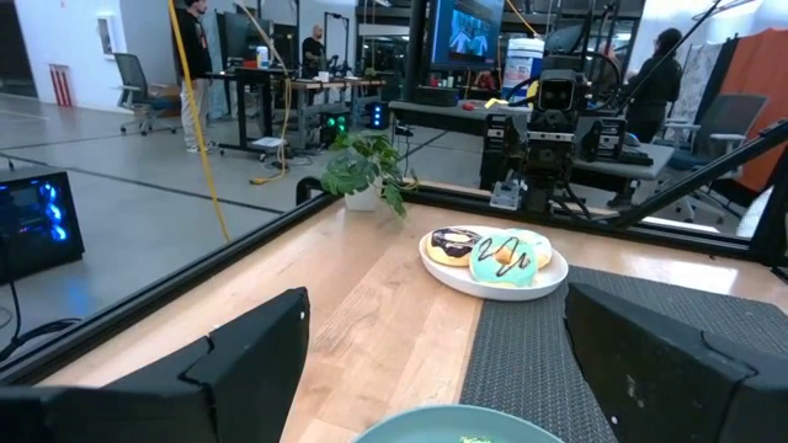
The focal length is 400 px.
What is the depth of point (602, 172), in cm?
95.9
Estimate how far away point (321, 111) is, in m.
4.73
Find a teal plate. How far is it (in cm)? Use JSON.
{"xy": [441, 423], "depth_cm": 28.8}
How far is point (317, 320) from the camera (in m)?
0.41
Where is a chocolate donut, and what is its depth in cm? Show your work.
Location: (452, 240)
Edge pixels: (431, 235), (469, 253)
Apparent span = sqrt((469 - 431)**2 + (253 - 235)**2) = 42 px
Actual span ~ 5.9 cm
Distance from the camera = focal length * actual span / apparent span = 400 * 5.9 / 42 = 56.2 cm
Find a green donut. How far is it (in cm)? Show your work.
Location: (505, 262)
Edge pixels: (470, 255), (537, 264)
Apparent span = sqrt((537 - 470)**2 + (264 - 255)**2) = 68 px
Actual span ~ 8.1 cm
Distance from the camera = focal length * actual span / apparent span = 400 * 8.1 / 68 = 47.6 cm
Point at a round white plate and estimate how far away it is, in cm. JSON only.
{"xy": [456, 277], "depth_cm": 47.0}
